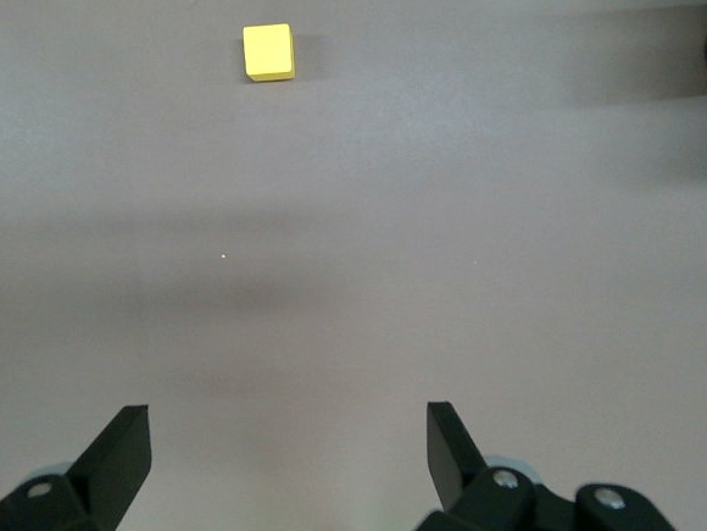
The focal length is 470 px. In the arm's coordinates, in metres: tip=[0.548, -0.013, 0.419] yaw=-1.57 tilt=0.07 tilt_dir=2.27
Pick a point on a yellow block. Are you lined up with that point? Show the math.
Yellow block: pixel (270, 54)
Going straight down, the gripper lands at: (326, 232)
Gap right in the image ≈ -0.057 m
Gap up in the image ≈ 0.200 m
Image right, in the arm's axes = (cos(yaw), sin(yaw)) = (cos(-1.57), sin(-1.57)) = (0.001, -1.000)
Image up, in the arm's axes = (-sin(yaw), cos(yaw)) = (1.000, 0.001)
Move = gap right × image right + gap up × image up = -0.057 × (0.001, -1.000) + 0.200 × (1.000, 0.001) = (0.200, 0.057) m
Goal = tip + move = (0.548, -0.013) + (0.200, 0.057) = (0.748, 0.044) m
Length of the move = √(0.200² + 0.057²) = 0.208 m
Lined up (within 0.02 m)? 0.208 ≥ 0.02, so no
